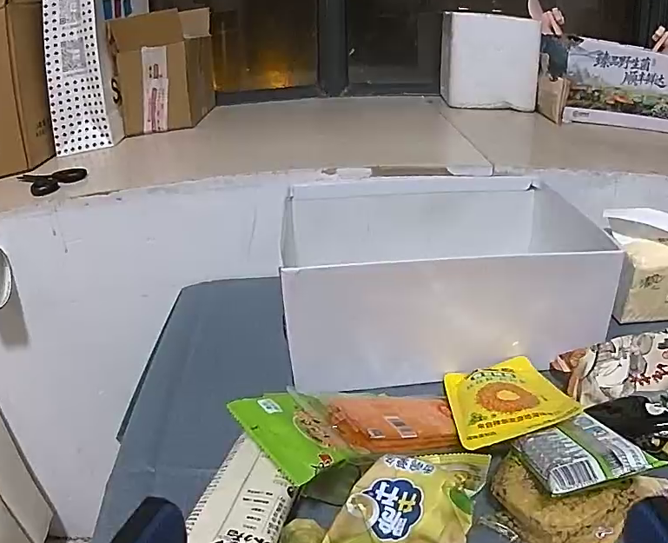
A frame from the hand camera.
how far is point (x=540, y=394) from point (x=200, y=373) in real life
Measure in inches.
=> 11.9 in
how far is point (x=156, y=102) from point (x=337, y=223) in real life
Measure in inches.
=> 18.4 in
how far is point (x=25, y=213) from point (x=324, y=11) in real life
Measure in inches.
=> 27.3 in
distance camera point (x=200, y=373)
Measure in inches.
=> 19.0 in
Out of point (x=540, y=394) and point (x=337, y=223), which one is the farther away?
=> point (x=337, y=223)
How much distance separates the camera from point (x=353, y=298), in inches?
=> 15.9 in
